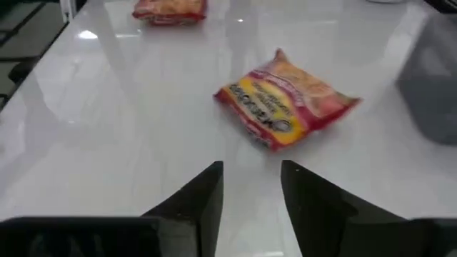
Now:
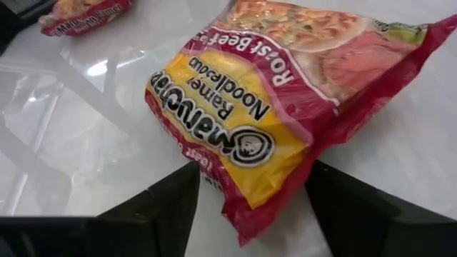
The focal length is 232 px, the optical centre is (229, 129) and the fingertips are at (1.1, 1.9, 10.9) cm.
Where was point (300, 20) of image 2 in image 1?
[308, 81]
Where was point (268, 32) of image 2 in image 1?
[294, 82]
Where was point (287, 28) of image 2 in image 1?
[302, 83]
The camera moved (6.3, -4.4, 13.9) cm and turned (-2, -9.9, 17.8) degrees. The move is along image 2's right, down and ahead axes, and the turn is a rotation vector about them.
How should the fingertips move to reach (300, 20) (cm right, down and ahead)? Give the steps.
Same point in image 1: (308, 81)
Lens distortion: too large to triangulate
Depth by eye: about 12.1 cm
Right of the camera: about 3.8 cm
Down from the camera: about -5.8 cm
Offset = (right, down, depth) - fingertips = (3.8, -5.8, 12.1) - (1.1, 1.9, 10.9) = (2.7, -7.7, 1.2) cm
Is that point where the fingertips would close? no
